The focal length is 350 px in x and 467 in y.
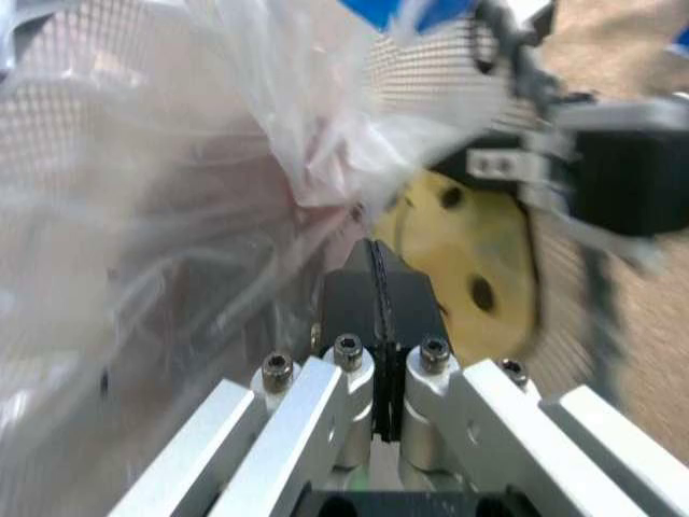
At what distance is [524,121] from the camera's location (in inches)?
6.05

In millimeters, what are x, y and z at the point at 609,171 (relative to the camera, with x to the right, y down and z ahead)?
(96, -24, 124)

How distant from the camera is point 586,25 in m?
0.667

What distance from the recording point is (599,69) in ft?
1.958

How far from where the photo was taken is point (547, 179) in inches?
5.82

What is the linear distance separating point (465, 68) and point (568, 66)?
602 millimetres

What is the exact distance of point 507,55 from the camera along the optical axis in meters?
0.155

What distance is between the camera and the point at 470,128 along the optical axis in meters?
0.173

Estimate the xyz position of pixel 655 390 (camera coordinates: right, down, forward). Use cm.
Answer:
(31.2, 9.6, 34.5)

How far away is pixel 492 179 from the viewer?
16.7 cm

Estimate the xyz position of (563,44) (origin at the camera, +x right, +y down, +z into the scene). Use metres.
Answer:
(0.420, -0.309, 0.654)

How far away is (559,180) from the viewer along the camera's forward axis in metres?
0.142

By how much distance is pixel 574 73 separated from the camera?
0.609 metres
